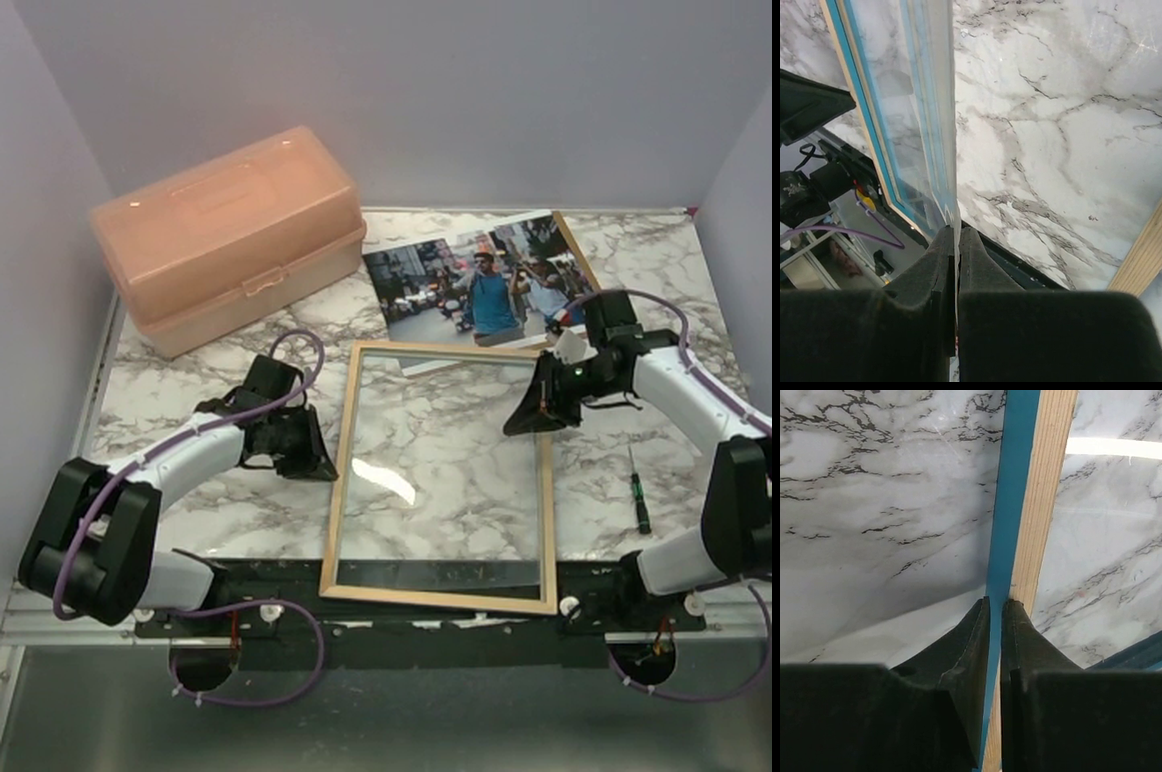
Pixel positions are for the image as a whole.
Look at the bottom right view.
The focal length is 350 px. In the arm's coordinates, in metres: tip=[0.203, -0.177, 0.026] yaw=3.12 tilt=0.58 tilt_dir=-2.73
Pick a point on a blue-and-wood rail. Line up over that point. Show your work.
Blue-and-wood rail: pixel (1050, 456)
Going straight down, the gripper lands at: (981, 587)
Error right in the picture ~ 0.022 m
Error up in the picture ~ 0.063 m
Picture right, in the arm's axes = (cos(yaw), sin(yaw)) = (cos(3.12), sin(3.12)) = (-1.000, 0.022)
Picture up, in the arm's axes = (-sin(yaw), cos(yaw)) = (-0.022, -1.000)
Move = error right * picture right + error up * picture up = 0.022 * (-1.000, 0.022) + 0.063 * (-0.022, -1.000) = (-0.023, -0.063) m
Goal = tip + move = (0.203, -0.177) + (-0.023, -0.063) = (0.180, -0.240) m
Distance to move = sqrt((-0.023)**2 + (-0.063)**2) = 0.067 m
Lined up already (within 0.02 m)? 0.067 >= 0.02, so no
